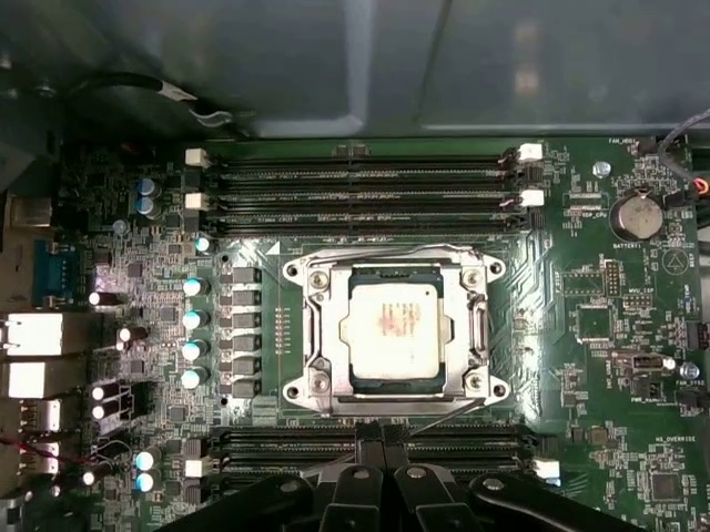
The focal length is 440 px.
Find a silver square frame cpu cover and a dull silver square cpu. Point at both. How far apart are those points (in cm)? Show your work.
Silver square frame cpu cover: pixel (483, 329), depth ≈ 19.6 cm
Dull silver square cpu: pixel (389, 328), depth ≈ 19.4 cm
Difference across the image ≈ 4.2 cm
Depth difference = 19.6 - 19.4 = 0.2 cm
Total distance = √(difference across the image² + depth difference²) = √(4.2² + 0.2²) = 4.2 cm
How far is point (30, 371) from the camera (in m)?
0.17
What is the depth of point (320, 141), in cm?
20.9
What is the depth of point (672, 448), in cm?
19.7
